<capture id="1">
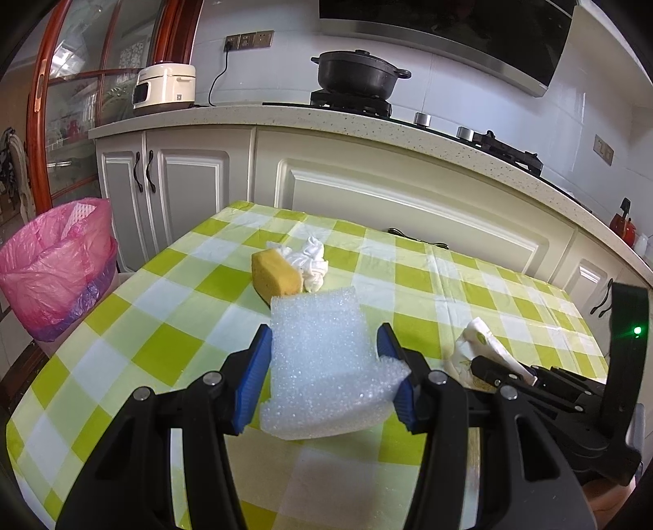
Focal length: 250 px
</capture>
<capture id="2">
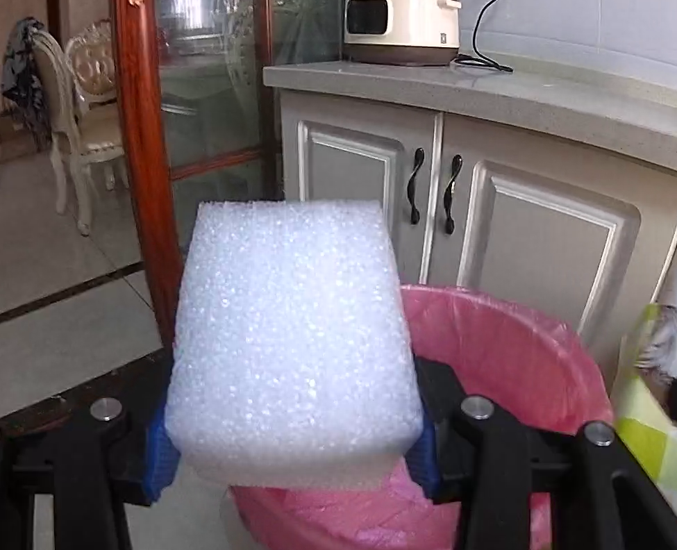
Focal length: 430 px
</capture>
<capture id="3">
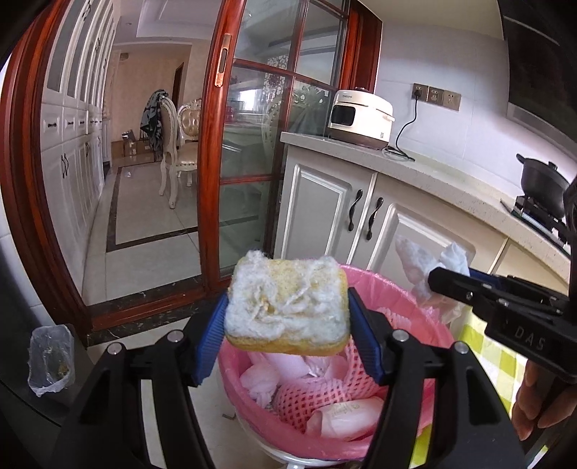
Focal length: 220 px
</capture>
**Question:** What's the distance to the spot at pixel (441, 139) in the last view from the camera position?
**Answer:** The z-distance from the camera to the spot at pixel (441, 139) in the last view is 0.766 meters.

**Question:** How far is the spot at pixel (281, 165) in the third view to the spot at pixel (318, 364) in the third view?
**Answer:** The spot at pixel (281, 165) in the third view and the spot at pixel (318, 364) in the third view sit about 0.917 meters from each other.

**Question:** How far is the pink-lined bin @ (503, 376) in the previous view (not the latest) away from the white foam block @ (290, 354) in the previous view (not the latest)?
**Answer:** The pink-lined bin @ (503, 376) in the previous view (not the latest) and the white foam block @ (290, 354) in the previous view (not the latest) sit about 0.274 meters from each other.

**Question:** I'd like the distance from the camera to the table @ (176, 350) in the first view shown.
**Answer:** Relative to the camera, the table @ (176, 350) in the first view shown sits at a depth of 0.189 meters.

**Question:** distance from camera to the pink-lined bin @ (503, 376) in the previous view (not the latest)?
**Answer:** The pink-lined bin @ (503, 376) in the previous view (not the latest) is at a depth of 0.317 meters.

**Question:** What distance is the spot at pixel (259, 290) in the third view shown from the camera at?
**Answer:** By my estimate, the spot at pixel (259, 290) in the third view shown is 0.106 meters from the camera.

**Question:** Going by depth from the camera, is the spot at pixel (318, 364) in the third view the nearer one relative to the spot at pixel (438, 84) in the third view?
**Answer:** yes

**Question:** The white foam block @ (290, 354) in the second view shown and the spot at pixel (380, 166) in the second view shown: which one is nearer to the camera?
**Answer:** Of the white foam block @ (290, 354) in the second view shown and the spot at pixel (380, 166) in the second view shown, the shallower in depth is the white foam block @ (290, 354) in the second view shown.

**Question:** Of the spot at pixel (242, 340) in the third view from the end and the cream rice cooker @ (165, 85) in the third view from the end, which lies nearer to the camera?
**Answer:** Looking at the spot at pixel (242, 340) in the third view from the end and the cream rice cooker @ (165, 85) in the third view from the end, what sits nearer the lens is the spot at pixel (242, 340) in the third view from the end.

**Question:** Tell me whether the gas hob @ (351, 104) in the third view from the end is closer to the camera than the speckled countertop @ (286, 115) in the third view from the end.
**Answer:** no

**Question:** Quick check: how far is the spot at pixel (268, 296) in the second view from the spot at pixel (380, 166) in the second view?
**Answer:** The direct distance between the spot at pixel (268, 296) in the second view and the spot at pixel (380, 166) in the second view works out to 0.638 meters.

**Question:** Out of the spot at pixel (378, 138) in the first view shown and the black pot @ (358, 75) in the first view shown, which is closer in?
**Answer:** Checking the spot at pixel (378, 138) in the first view shown against the black pot @ (358, 75) in the first view shown, the one with less depth is the spot at pixel (378, 138) in the first view shown.

